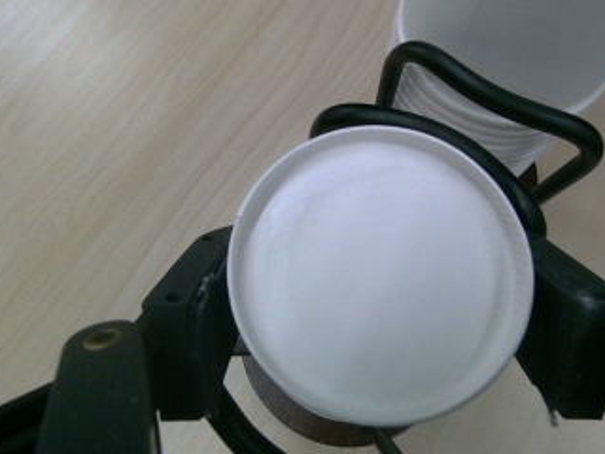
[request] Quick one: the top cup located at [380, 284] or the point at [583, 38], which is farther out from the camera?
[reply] the point at [583, 38]
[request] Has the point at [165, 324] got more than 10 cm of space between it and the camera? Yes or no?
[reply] no
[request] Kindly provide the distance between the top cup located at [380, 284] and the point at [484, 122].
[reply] 8.5 cm
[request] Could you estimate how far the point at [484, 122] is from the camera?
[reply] 12.4 cm
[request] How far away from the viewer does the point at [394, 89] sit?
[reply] 13.6 cm
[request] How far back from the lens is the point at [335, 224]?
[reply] 6.9 cm
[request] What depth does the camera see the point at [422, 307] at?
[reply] 6.4 cm
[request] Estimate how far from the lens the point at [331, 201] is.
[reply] 7.0 cm
